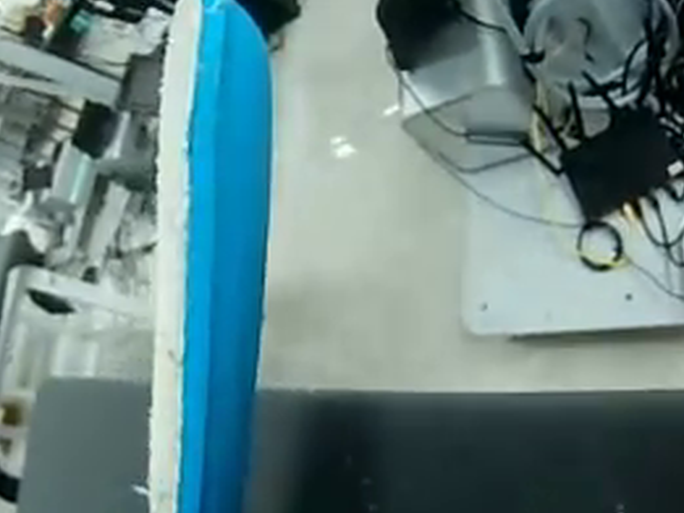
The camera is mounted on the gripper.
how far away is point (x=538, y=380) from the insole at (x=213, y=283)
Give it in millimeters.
966 mm
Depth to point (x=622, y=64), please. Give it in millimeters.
846 mm
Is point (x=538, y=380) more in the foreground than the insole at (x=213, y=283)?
No
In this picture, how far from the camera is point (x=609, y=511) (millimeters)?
159 mm
